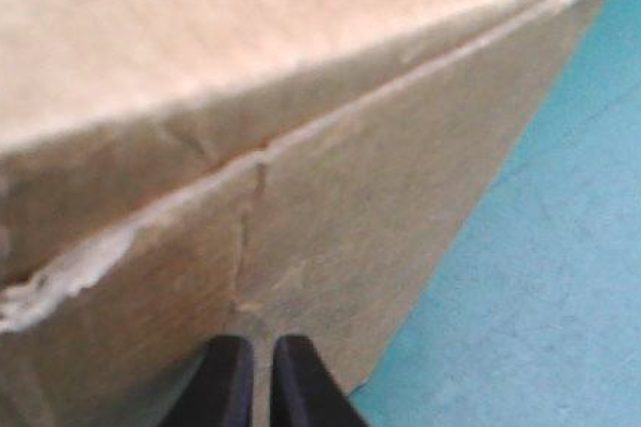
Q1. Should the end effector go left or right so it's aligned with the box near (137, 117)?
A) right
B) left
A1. B

